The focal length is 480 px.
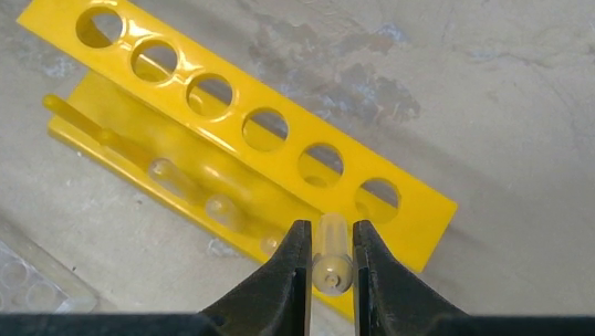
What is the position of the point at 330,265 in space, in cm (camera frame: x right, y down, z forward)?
(0.8, 2.4, 11.7)

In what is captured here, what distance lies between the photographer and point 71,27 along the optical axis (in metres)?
0.240

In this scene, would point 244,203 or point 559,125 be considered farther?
point 559,125

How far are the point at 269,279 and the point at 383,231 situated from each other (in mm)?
132

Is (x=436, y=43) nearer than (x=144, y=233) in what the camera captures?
No

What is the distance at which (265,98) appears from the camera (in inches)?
9.20

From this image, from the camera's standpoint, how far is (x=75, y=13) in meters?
0.241

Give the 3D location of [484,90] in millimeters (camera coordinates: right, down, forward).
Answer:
(135, -56, 334)

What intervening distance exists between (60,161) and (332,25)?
0.203 m

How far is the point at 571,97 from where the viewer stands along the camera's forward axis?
0.334 metres

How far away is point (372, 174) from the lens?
226 mm

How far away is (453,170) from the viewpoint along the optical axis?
0.321 meters

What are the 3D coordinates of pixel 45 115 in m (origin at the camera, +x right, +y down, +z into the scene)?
(-0.162, -0.034, 0.324)

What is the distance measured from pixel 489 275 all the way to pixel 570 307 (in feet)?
0.196

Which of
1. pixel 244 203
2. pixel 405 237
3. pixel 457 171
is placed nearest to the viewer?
pixel 405 237

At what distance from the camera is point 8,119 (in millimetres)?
323

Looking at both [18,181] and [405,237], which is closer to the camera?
[405,237]

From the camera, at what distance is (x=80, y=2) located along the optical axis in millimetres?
242

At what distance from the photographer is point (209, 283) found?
0.303 metres

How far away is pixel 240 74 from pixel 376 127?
123 millimetres

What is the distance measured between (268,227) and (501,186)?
0.162 meters

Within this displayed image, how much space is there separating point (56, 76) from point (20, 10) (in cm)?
5.5

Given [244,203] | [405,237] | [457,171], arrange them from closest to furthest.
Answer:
[405,237] → [244,203] → [457,171]
